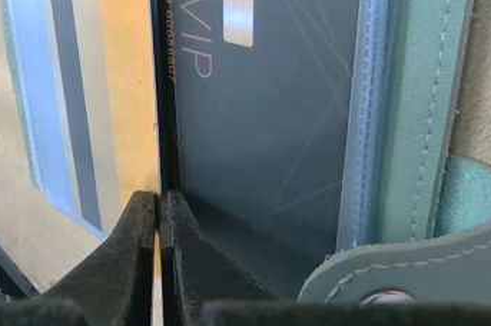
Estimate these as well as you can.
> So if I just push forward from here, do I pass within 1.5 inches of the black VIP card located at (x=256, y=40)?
no
